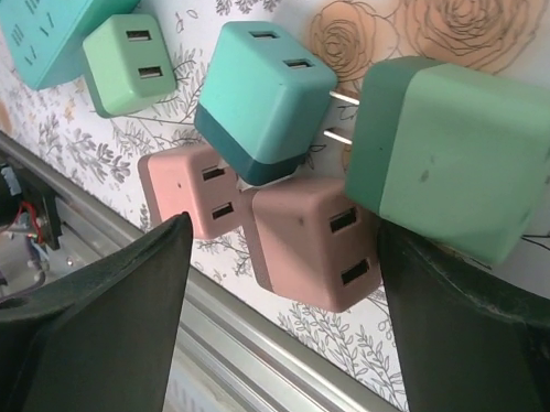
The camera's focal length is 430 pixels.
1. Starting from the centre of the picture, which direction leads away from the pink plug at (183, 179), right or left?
Right
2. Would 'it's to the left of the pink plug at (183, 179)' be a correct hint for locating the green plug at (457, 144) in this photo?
No
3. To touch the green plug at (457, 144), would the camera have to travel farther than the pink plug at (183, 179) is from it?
No
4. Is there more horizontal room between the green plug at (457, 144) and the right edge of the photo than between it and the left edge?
No
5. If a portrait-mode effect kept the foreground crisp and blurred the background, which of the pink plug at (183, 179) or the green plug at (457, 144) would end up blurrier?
The pink plug
